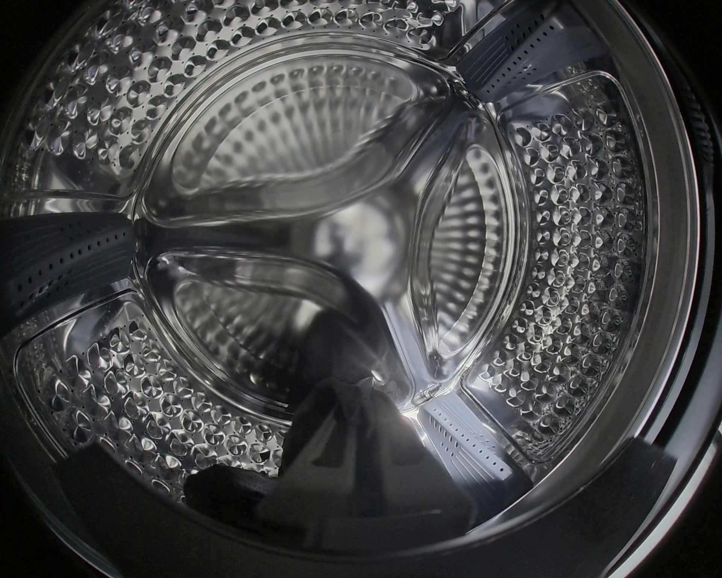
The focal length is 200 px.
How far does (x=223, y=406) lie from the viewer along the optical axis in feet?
0.61

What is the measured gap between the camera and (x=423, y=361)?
9.94 inches

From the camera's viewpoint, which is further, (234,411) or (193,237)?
(234,411)

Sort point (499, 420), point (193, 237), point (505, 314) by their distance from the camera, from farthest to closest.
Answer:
point (505, 314)
point (499, 420)
point (193, 237)

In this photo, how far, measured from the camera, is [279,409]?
223 millimetres

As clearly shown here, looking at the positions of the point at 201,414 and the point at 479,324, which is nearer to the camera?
the point at 201,414

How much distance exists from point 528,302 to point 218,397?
17.20 inches

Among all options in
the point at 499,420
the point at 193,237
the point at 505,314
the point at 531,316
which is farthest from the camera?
the point at 505,314

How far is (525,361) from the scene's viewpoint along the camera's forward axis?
0.675 feet

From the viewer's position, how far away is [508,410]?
187mm

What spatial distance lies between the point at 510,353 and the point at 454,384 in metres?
0.10

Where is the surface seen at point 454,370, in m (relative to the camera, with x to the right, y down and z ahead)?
(0.148, 0.131, 0.278)

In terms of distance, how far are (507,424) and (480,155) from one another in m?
0.35

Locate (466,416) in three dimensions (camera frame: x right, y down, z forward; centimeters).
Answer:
(13.8, 16.7, 20.6)

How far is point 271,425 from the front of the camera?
0.688 ft

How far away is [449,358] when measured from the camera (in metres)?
0.27

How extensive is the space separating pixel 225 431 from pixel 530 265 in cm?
45.3

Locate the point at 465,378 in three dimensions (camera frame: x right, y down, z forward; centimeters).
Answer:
(16.7, 14.5, 27.1)

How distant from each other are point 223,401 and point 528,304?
0.43m

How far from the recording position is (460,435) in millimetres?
168

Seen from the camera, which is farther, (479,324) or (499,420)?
(479,324)

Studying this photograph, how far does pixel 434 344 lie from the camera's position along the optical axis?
0.834 feet

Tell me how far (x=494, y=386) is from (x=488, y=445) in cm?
9.6
